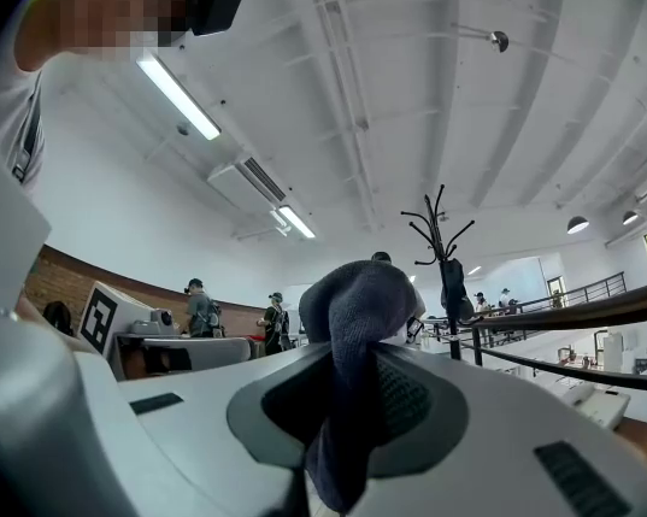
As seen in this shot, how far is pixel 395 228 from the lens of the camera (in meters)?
5.620

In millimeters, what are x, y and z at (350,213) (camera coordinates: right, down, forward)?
(745, -1281, 5100)

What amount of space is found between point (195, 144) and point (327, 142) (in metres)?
2.465

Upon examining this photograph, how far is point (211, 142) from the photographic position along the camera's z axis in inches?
109.77

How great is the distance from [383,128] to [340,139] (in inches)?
32.61

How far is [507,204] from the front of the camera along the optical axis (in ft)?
12.488

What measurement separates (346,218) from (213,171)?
3.606 metres

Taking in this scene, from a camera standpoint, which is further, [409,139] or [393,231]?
[393,231]

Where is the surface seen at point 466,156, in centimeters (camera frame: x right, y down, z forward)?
(310.2, -230.3, 297.5)

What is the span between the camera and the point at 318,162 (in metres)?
3.526

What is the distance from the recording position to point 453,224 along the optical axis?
470.8 centimetres

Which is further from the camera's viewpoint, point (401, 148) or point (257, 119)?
point (401, 148)

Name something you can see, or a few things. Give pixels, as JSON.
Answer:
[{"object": "cloth", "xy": [358, 304]}]

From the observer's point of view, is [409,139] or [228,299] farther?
[228,299]

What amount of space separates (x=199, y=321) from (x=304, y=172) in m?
3.395

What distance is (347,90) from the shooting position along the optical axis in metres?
2.087

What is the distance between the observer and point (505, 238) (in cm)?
405.9

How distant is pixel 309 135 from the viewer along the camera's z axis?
9.731 feet
